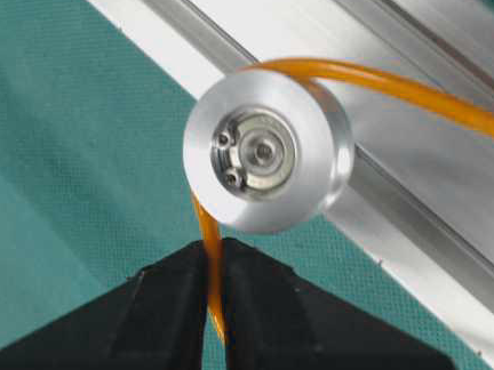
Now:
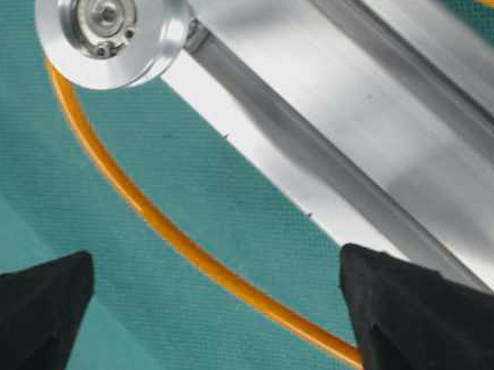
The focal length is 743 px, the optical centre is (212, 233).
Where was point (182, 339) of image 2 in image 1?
out of view
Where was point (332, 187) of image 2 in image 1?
out of view
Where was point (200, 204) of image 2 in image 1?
hidden
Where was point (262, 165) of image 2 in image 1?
[419, 282]
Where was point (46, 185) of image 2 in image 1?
hidden
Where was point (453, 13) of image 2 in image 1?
out of view
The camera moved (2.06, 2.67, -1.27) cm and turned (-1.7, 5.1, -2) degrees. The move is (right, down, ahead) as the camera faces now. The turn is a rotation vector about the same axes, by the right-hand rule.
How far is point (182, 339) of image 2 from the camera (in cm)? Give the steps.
Match in image 1: out of view, so can't triangulate
Estimated depth: about 25.6 cm
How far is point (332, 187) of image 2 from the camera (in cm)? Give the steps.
Match in image 1: out of view, so can't triangulate
Estimated depth: about 19.7 cm
